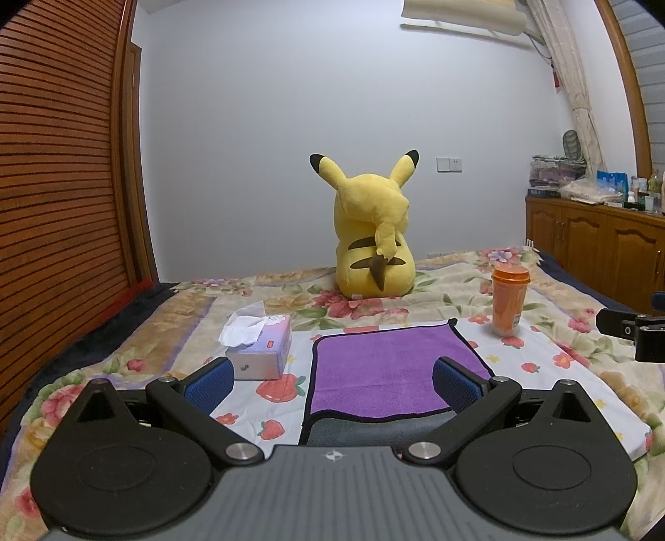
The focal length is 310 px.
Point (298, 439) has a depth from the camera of 0.35 m.
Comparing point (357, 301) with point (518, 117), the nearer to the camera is point (357, 301).
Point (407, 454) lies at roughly 0.06 m from the camera.
